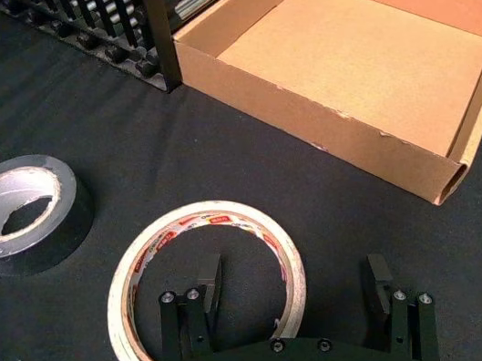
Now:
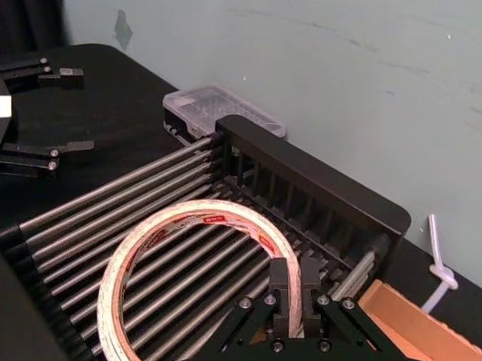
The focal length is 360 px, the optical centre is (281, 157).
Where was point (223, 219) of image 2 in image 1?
moved
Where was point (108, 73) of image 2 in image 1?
out of view
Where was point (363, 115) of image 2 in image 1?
out of view
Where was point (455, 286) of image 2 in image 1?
out of view
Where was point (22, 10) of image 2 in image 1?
out of view
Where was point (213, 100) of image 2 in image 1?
out of view
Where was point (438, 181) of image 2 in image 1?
out of view
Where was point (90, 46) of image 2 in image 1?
out of view
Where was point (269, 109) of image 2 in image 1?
out of view
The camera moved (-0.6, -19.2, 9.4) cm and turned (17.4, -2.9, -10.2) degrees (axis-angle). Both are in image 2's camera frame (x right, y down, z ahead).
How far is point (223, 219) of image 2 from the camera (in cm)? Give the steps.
Match in image 1: it moved, so can't triangulate
Estimated depth ≈ 19.6 cm
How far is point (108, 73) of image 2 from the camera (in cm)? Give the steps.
Match in image 1: out of view, so can't triangulate
Estimated depth ≈ 64.1 cm
